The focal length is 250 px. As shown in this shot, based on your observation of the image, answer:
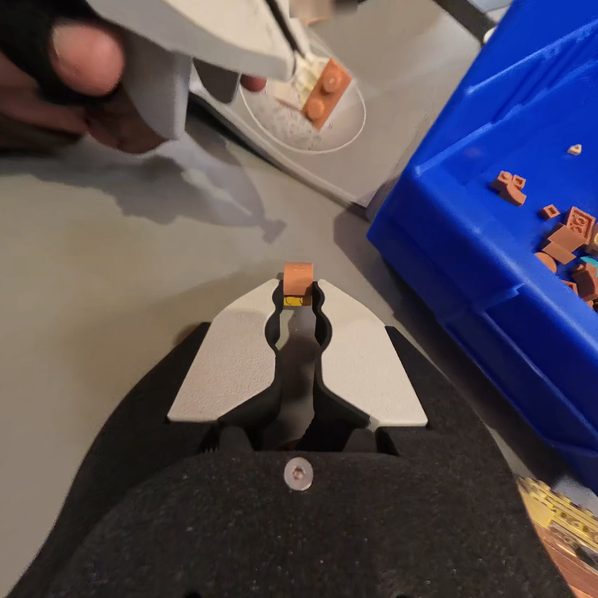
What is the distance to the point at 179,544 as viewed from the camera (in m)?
0.04

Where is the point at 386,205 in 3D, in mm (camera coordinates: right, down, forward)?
(43, -46, 124)

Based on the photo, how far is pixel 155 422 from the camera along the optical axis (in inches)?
2.43

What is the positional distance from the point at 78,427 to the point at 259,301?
119 millimetres

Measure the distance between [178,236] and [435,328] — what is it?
182mm

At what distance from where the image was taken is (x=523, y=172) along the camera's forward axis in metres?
0.18

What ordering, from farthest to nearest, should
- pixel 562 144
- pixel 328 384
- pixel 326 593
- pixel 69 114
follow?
pixel 562 144 → pixel 69 114 → pixel 328 384 → pixel 326 593

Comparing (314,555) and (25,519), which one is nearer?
(314,555)

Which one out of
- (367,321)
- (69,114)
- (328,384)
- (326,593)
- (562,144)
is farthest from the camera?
(562,144)

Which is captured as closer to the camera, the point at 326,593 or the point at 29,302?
the point at 326,593

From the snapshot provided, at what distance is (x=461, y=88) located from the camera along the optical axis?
0.08 metres

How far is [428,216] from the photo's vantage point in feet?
0.36

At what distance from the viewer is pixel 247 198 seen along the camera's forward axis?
18.4 centimetres

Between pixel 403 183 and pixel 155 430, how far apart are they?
124mm

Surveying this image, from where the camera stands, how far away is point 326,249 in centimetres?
17.7

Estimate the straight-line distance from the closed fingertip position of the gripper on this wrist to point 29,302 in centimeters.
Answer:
15.7

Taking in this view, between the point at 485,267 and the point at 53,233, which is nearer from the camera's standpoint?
the point at 485,267

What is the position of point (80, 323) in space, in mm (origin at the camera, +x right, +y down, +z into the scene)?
(-127, 14, 146)

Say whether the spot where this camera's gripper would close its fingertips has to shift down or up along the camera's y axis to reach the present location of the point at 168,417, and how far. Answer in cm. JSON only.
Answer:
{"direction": "down", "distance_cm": 3.8}

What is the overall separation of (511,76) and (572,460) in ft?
0.55

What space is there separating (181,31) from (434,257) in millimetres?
121

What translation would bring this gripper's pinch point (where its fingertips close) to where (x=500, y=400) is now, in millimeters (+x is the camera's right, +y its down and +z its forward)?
(126, 72, 11)

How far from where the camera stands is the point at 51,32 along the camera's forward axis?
0.07 meters

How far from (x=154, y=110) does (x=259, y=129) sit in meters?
0.11

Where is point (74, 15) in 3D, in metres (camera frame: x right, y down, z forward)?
(-0.064, -0.082, 0.072)

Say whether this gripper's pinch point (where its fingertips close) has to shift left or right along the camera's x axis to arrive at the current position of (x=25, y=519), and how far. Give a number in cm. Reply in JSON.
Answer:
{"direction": "left", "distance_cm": 12.6}

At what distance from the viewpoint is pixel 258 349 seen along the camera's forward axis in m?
0.08
